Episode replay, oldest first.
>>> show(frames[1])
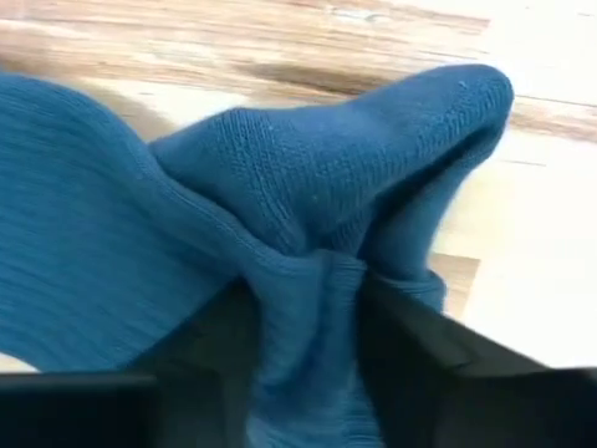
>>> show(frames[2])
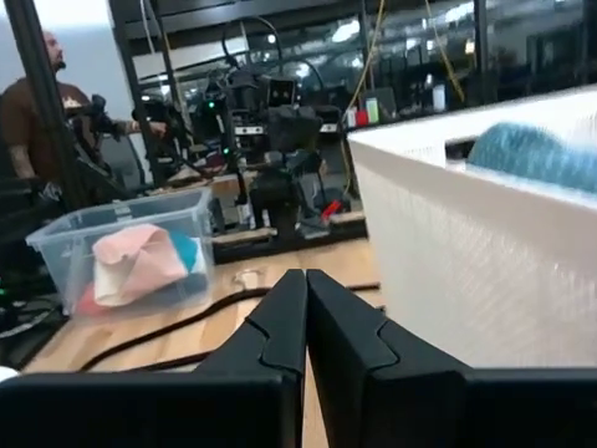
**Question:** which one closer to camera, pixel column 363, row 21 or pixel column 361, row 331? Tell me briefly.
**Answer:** Pixel column 361, row 331 is closest.

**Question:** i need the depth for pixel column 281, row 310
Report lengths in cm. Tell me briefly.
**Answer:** Its depth is about 7.9 centimetres.

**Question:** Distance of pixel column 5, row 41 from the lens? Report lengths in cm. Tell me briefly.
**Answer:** The depth is 321.3 centimetres.

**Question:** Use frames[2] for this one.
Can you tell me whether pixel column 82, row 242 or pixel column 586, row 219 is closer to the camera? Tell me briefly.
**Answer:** That's pixel column 586, row 219.

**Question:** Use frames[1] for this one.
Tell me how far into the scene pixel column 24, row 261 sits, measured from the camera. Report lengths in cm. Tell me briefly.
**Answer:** Around 10.9 centimetres.

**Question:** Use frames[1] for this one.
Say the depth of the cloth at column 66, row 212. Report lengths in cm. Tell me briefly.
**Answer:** I'd estimate 10.4 centimetres.

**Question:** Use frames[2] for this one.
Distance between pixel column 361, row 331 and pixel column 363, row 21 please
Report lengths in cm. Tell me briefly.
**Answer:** About 470.1 centimetres.

